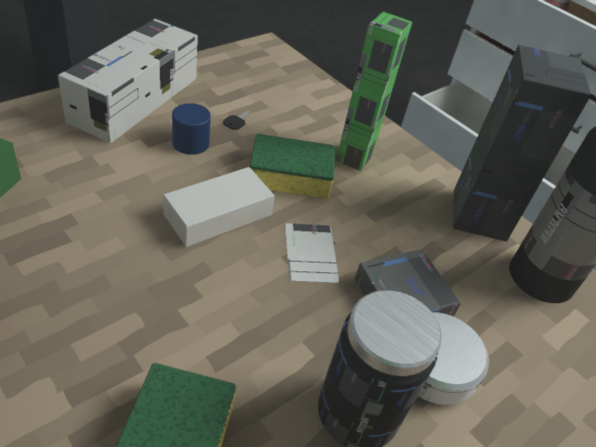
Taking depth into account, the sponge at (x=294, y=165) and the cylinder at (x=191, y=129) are 14 cm apart.
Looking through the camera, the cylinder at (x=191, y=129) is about 72 cm away.
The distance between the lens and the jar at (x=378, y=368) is 42 cm.
